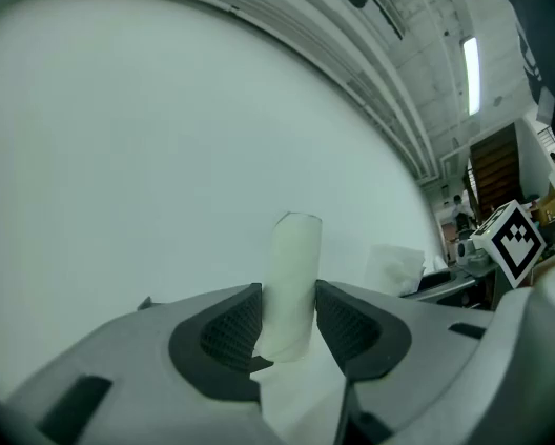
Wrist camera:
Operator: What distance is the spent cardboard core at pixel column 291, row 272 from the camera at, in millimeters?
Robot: The spent cardboard core at pixel column 291, row 272 sits about 109 millimetres away.
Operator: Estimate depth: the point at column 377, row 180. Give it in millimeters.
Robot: 847 millimetres, roughly.
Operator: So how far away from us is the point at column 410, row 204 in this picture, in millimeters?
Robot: It's 1338 millimetres away.
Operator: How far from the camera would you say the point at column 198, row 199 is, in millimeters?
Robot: 252 millimetres or so.
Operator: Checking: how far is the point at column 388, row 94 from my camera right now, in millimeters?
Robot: It's 1028 millimetres away.
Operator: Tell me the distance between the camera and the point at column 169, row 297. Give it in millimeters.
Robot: I'd estimate 195 millimetres.
